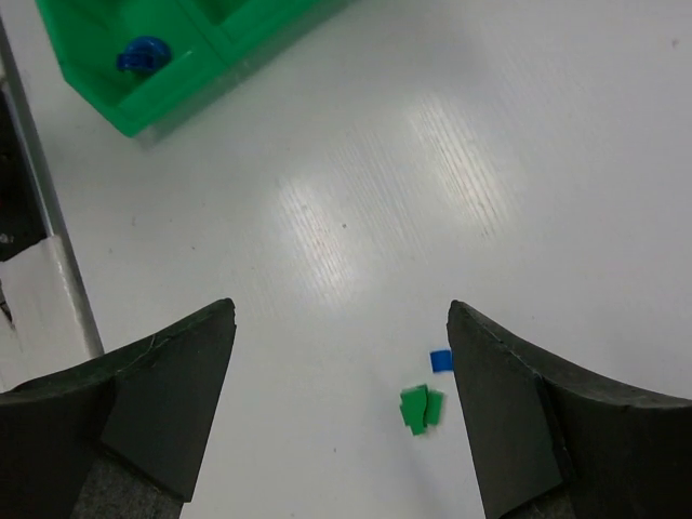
The range from the camera to the point at (302, 440) is 355 mm.
The distance from the camera to the white worktop @ (358, 196) is 355 mm.
Taking the point at (315, 34) as the reference, the point at (116, 181) is farther away by 57 mm.
